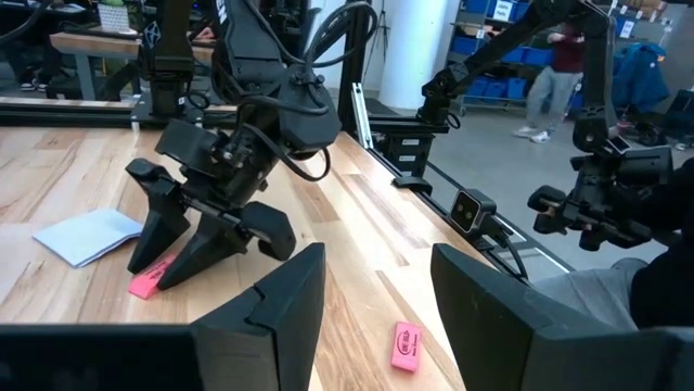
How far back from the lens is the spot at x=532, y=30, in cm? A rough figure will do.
63 centimeters

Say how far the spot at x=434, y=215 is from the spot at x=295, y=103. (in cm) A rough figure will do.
27 centimeters

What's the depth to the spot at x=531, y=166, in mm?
3065 millimeters

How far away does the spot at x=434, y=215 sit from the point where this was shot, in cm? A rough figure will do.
49 centimeters

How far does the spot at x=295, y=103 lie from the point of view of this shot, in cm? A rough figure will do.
31 centimeters

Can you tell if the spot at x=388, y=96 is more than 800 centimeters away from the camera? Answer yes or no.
no

